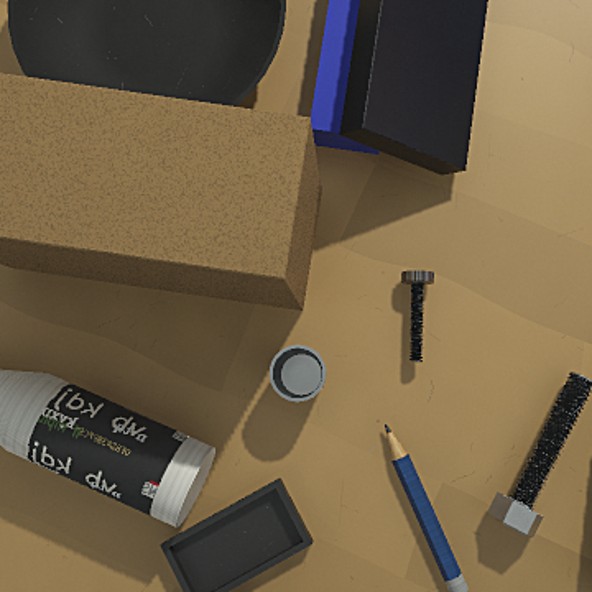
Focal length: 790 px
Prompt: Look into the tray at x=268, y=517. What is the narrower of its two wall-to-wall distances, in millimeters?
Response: 33

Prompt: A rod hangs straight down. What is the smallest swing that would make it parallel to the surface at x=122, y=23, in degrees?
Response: 90

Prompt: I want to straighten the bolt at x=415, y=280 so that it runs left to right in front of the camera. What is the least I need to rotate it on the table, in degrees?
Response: 88

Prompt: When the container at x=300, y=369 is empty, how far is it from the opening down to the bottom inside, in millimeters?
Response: 32

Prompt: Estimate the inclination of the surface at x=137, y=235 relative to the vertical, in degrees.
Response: 90

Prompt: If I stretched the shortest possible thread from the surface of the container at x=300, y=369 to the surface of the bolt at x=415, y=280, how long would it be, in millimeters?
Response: 48

